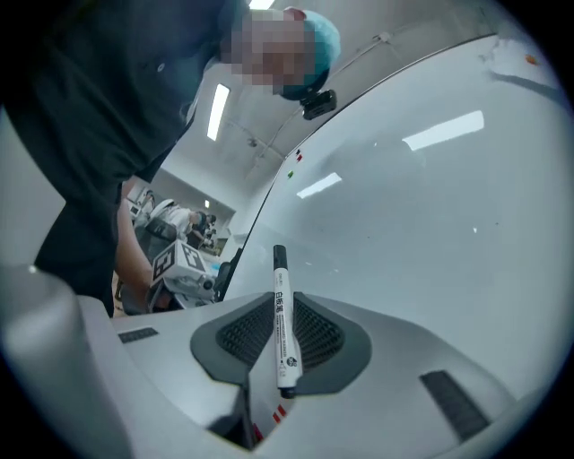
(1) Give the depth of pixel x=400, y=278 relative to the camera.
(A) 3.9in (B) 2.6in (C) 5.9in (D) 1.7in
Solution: (A) 3.9in
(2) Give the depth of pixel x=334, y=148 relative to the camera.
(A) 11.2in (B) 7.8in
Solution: (A) 11.2in
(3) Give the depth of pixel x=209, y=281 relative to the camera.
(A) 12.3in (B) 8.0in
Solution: (B) 8.0in
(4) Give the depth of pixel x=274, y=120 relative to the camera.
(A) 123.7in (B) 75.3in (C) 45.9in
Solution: (B) 75.3in
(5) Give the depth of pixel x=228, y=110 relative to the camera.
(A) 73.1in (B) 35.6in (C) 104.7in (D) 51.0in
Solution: (A) 73.1in
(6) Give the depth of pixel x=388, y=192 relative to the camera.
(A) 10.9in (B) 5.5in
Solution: (B) 5.5in
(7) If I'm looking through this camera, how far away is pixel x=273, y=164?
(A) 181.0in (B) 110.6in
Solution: (B) 110.6in
